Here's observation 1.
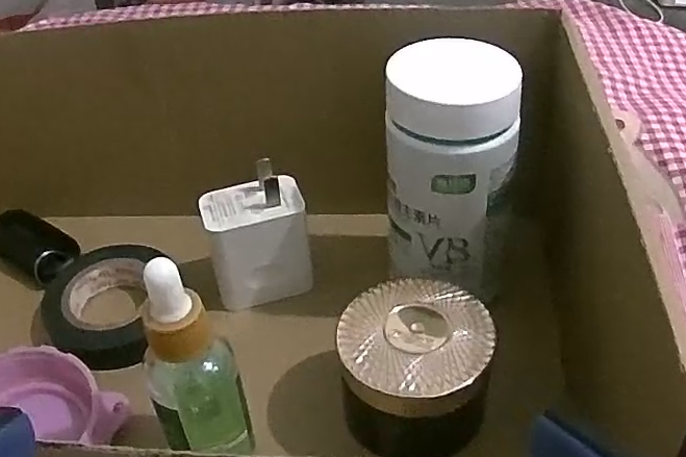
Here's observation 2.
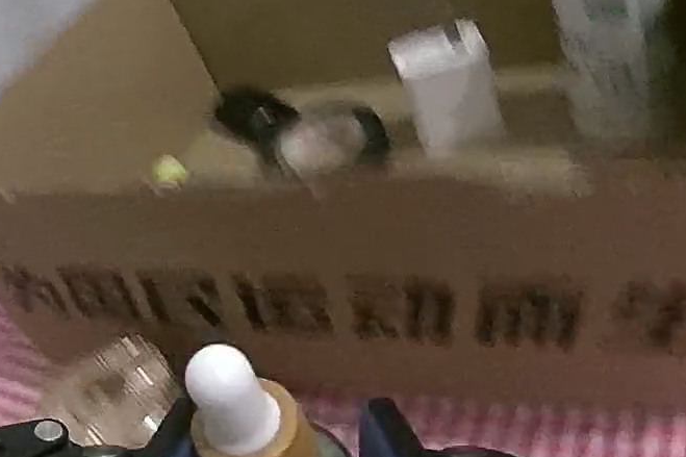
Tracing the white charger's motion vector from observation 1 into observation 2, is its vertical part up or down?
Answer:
Up
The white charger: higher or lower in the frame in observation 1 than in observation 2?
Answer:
Lower
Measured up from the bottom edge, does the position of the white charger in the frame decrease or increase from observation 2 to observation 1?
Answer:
Decrease
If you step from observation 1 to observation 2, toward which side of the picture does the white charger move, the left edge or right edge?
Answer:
Right edge
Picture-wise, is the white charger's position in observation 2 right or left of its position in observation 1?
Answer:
Right
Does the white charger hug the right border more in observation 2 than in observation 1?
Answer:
Yes
